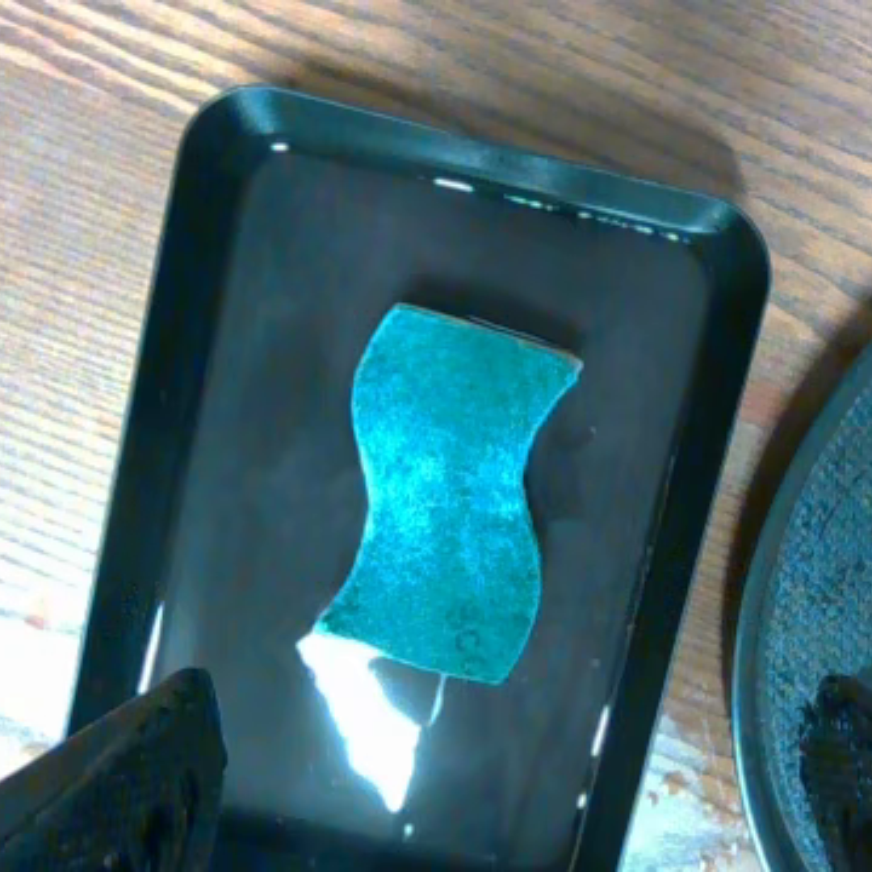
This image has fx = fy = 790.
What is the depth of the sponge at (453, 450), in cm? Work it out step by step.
Physical size ≈ 11.7 cm
Edges: (415, 669), (476, 323)
Size in the image = sqrt((476 - 415)^2 + (669 - 323)^2) = 351 px
Depth = focal length * physical size / size in the image = 790 * 11.7 / 351 = 26.3 cm
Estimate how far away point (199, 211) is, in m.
0.262
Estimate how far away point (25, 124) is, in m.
0.278
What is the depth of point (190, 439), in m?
0.282
